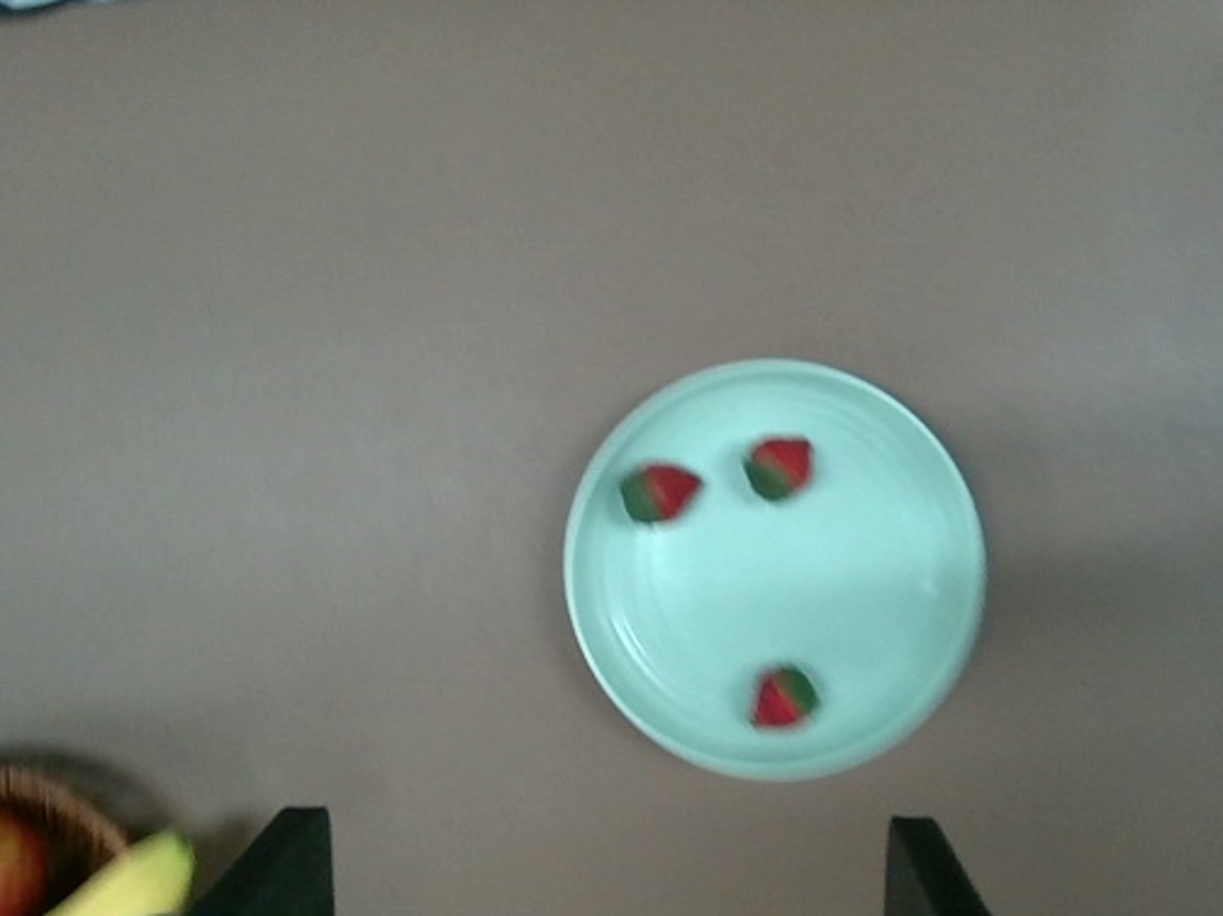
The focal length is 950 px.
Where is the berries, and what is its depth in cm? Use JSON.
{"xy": [659, 490], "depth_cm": 44.5}
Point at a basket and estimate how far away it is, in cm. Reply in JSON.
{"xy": [52, 790], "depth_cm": 45.4}
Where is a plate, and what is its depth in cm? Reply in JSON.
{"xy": [873, 578], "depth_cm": 47.2}
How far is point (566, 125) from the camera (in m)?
0.471
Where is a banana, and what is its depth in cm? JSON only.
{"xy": [93, 912], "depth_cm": 42.3}
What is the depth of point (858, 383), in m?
0.445
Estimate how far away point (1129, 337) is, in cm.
46.9
